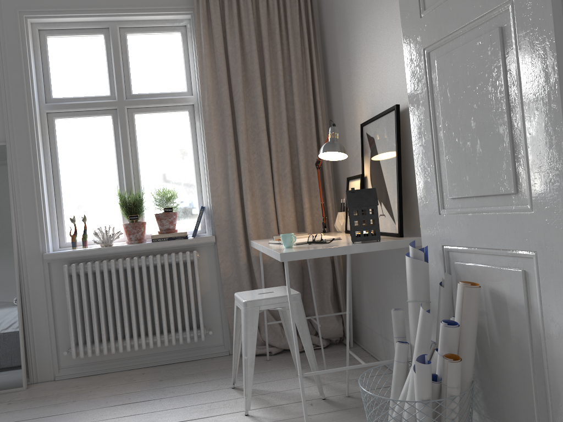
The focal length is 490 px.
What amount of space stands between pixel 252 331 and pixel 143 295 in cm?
119

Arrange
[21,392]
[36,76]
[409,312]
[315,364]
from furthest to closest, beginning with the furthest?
[36,76], [21,392], [315,364], [409,312]

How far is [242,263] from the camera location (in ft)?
10.6

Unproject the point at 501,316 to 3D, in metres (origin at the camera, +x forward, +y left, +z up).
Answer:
(1.53, -0.69, -0.34)

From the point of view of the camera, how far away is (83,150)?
131 inches

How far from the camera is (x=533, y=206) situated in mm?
1375

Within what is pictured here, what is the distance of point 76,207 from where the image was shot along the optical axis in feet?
10.9

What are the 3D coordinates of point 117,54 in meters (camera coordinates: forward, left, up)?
(3.33, 1.12, 1.06)

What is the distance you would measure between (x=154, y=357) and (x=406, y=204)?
199 cm

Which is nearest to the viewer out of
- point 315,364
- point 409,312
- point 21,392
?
point 409,312

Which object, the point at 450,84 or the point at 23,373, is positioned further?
the point at 23,373

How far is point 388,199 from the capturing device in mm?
2378

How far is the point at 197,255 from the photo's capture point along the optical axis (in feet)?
10.5

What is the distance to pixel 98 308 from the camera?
3.17 m

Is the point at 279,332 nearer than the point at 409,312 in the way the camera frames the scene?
No

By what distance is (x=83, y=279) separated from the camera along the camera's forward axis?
10.1 ft

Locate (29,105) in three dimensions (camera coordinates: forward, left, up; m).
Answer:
(3.14, 1.62, 0.67)

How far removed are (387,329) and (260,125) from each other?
1537 mm

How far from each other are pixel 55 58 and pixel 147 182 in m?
1.03

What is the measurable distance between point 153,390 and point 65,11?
8.07 ft

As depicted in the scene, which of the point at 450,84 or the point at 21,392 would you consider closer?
the point at 450,84

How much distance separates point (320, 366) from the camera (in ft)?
9.58

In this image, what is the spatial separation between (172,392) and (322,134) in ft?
6.17
